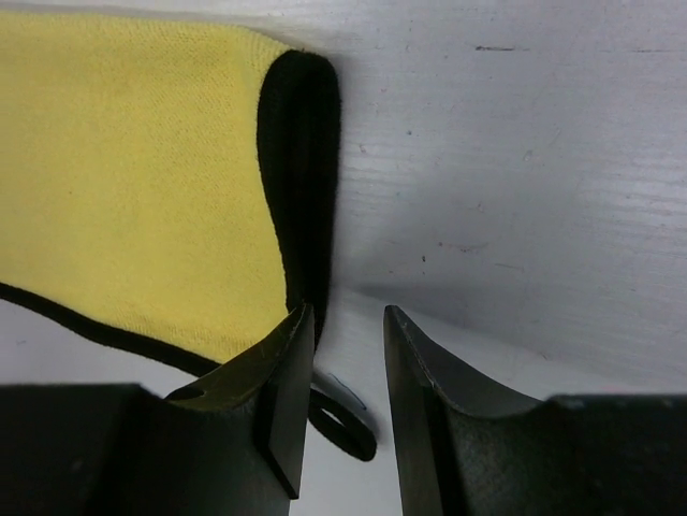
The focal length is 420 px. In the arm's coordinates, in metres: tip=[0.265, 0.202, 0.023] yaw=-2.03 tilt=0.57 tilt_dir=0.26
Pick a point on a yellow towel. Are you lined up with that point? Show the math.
Yellow towel: at (140, 214)
Spot straight below the gripper: (365, 294)
Error right in the picture ≈ -0.109 m
Error up in the picture ≈ 0.019 m
Picture right, in the arm's axes = (cos(yaw), sin(yaw)) = (cos(-2.03), sin(-2.03)) = (-0.443, -0.896)
Picture up, in the arm's axes = (-sin(yaw), cos(yaw)) = (0.896, -0.443)
Move = error right × picture right + error up × picture up = -0.109 × (-0.443, -0.896) + 0.019 × (0.896, -0.443) = (0.065, 0.089) m
New position = tip + move = (0.265, 0.202) + (0.065, 0.089) = (0.330, 0.291) m
Distance to move = √(0.065² + 0.089²) = 0.110 m
Lined up (within 0.02 m)? 0.110 ≥ 0.02, so no
